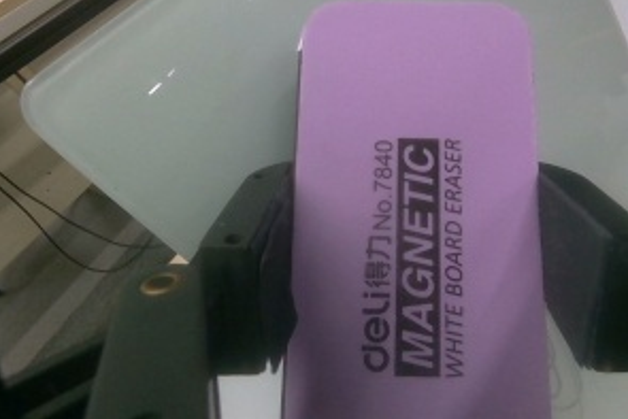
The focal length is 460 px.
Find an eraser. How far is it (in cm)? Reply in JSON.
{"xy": [416, 92], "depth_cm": 8.5}
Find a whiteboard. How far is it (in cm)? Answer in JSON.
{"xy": [237, 52], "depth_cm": 11.5}
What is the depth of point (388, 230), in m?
0.080
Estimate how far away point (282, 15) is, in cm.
12.2
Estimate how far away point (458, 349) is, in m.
0.077
